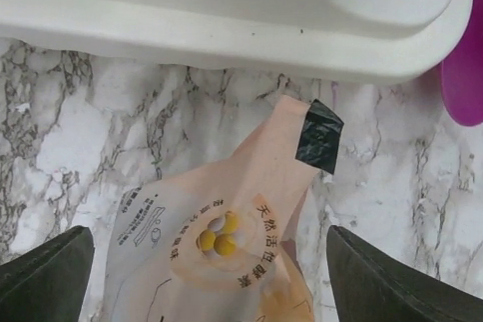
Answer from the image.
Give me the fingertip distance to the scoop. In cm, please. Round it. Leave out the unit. 24
